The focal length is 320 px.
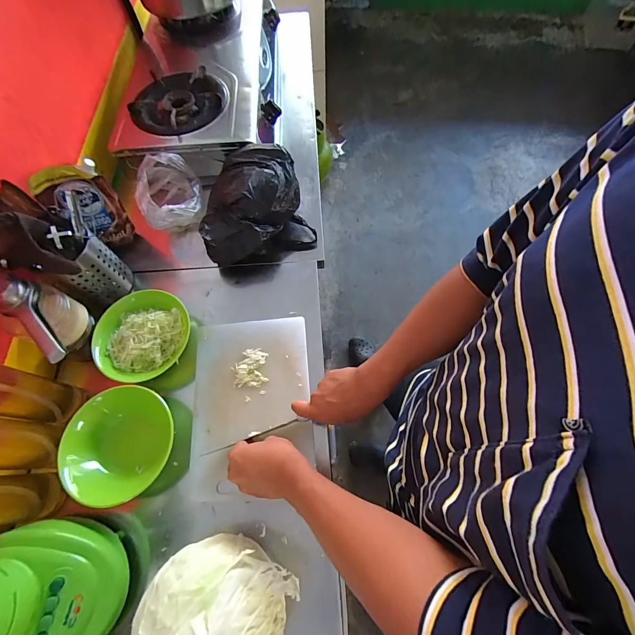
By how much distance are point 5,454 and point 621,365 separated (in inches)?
25.76

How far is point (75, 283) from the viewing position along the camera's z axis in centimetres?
55.3

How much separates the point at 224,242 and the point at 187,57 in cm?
63.2

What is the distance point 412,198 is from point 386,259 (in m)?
0.407

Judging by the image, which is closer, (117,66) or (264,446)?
(264,446)

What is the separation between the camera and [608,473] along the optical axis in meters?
0.151

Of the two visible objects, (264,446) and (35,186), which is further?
(35,186)

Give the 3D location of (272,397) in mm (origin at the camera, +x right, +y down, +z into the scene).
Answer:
(-81, 144, 563)

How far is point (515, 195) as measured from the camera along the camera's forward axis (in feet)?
5.620

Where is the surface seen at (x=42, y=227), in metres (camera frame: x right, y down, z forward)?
(-0.412, -0.135, 0.472)

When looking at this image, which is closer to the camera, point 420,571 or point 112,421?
point 420,571

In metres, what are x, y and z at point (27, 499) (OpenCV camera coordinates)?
(-0.422, 0.265, 0.460)

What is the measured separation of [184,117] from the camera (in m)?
0.715

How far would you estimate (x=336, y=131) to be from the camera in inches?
76.37

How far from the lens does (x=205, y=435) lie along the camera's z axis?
53.6 centimetres

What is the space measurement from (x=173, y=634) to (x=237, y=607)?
71 mm

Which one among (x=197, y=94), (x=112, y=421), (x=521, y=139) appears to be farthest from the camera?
(x=521, y=139)

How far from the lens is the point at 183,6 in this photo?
837mm

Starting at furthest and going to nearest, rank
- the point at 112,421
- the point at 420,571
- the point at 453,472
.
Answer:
the point at 112,421 → the point at 453,472 → the point at 420,571

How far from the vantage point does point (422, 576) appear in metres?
0.248

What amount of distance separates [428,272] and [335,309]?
0.508m

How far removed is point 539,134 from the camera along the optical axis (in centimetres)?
185.6

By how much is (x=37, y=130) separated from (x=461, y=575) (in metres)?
0.871
